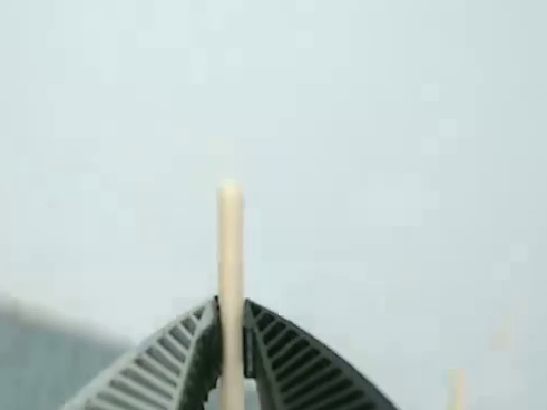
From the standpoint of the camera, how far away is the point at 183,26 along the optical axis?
0.43 meters

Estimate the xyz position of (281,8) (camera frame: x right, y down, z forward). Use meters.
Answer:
(0.006, -0.159, 0.417)

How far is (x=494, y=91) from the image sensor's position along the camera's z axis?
415 mm

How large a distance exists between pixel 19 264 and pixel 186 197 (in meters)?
0.20

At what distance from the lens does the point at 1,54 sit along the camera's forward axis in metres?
0.46

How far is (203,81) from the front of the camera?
44.3 centimetres

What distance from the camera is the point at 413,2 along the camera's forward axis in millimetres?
404

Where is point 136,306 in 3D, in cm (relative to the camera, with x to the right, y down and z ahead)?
(-14.2, 10.5, 51.7)

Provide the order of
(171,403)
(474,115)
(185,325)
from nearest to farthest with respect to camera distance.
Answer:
(171,403) → (185,325) → (474,115)

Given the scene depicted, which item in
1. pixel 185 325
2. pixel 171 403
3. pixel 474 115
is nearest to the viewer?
pixel 171 403

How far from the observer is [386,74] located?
0.42m

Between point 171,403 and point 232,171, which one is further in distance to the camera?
point 232,171

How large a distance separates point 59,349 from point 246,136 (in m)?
0.26

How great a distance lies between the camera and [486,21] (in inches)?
15.78

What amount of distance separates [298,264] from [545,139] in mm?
239

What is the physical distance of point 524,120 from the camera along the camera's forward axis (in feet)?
1.37

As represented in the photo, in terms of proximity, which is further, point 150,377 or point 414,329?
point 414,329

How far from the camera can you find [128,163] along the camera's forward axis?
1.556 ft

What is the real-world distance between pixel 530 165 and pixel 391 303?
0.17 m

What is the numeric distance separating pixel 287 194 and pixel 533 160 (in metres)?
0.21

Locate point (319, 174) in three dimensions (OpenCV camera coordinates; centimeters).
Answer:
(4.1, -2.8, 45.6)

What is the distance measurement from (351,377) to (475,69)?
0.38 m

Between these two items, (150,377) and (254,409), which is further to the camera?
(254,409)
